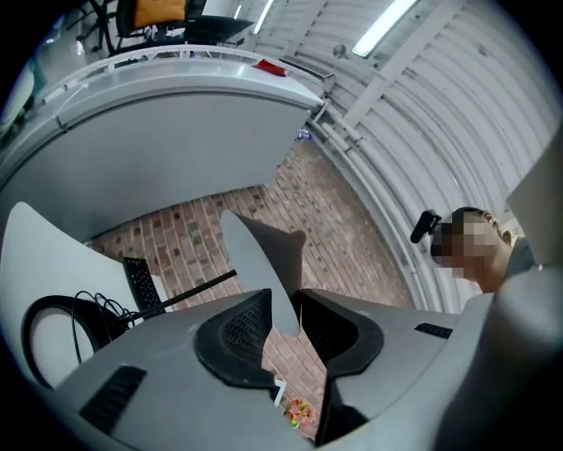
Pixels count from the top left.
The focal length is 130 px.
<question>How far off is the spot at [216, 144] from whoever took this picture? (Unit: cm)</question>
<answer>39.7cm</answer>
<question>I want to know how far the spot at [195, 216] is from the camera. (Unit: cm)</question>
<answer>61.7cm</answer>
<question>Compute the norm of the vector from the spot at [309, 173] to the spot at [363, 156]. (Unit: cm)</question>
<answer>81.1cm</answer>
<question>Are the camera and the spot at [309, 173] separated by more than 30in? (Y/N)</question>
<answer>Y</answer>
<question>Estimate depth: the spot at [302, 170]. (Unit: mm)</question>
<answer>1124mm</answer>
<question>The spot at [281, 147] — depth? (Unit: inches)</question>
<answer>22.6in</answer>
